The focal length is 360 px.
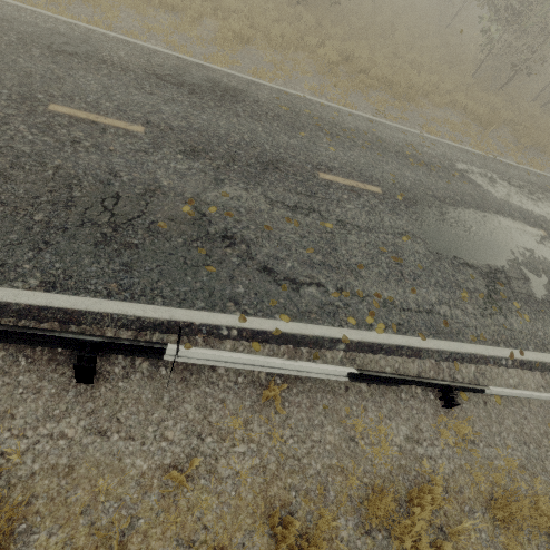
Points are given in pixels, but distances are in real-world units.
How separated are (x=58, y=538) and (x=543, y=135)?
59.0ft

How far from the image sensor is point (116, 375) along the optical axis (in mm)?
4072

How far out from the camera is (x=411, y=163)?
9.23m

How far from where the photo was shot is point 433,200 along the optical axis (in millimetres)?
8440

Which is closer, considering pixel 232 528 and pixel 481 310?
pixel 232 528

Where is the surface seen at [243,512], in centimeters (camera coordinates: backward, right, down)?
(-370, -34, 252)

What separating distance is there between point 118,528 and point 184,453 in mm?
859

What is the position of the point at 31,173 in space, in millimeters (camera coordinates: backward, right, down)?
(-5089, -3480, -1451)

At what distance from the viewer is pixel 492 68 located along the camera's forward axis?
18.0m

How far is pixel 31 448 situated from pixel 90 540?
1.05 metres

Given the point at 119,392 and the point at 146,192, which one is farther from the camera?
the point at 146,192

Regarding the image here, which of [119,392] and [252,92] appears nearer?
[119,392]

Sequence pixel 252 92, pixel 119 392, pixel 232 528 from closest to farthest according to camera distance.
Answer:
pixel 232 528, pixel 119 392, pixel 252 92

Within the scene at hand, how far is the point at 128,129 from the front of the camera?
20.7 ft

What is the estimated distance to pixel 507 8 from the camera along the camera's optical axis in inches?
588

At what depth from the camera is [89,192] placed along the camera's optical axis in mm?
5245

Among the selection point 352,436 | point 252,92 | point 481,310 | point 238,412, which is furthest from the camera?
point 252,92

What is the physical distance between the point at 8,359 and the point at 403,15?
23.7 meters

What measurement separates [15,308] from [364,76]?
11.8 metres

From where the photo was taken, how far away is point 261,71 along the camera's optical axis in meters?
9.64

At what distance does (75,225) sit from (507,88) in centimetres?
1996

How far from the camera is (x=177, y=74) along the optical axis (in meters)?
8.13

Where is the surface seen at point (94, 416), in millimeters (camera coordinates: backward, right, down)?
(-3769, -1947, 1530)
